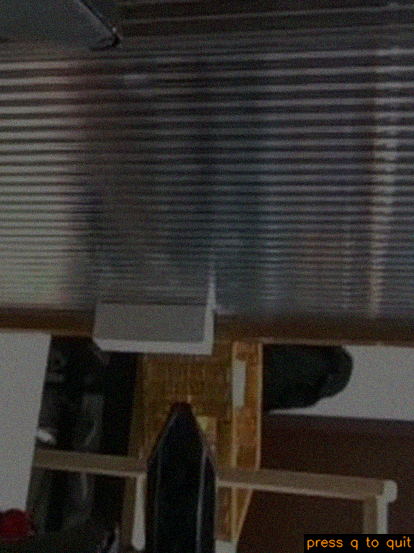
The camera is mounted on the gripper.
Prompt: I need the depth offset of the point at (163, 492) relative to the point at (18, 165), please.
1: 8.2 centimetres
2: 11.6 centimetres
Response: 1: 8.2 centimetres

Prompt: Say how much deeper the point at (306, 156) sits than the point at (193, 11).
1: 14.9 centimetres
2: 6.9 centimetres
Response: 2: 6.9 centimetres

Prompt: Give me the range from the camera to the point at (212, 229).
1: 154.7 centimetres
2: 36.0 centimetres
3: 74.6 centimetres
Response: 2: 36.0 centimetres

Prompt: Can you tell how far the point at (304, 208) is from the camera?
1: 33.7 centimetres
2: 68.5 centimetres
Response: 1: 33.7 centimetres

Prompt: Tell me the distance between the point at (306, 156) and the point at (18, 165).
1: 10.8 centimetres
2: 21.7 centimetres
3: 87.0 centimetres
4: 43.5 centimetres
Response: 1: 10.8 centimetres

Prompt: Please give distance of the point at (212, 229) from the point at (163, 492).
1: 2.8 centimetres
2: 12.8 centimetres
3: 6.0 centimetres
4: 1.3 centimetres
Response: 2: 12.8 centimetres

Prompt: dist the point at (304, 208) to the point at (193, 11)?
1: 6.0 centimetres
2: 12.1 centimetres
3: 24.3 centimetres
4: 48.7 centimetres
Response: 2: 12.1 centimetres

